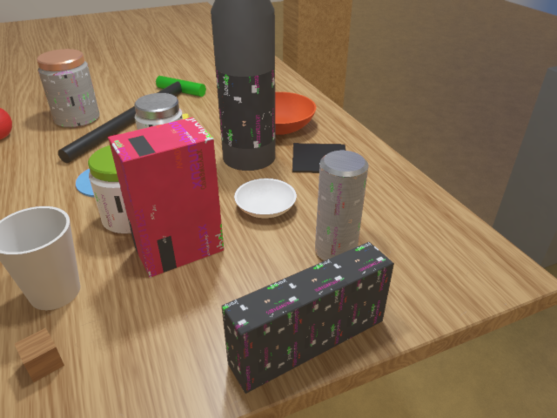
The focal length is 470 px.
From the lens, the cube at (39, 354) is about 0.437 m away.
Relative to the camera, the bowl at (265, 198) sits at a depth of 0.682 m.
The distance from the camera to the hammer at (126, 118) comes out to 0.855 m.
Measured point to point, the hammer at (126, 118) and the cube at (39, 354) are 0.517 m apart.
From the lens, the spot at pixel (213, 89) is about 1.014 m away.
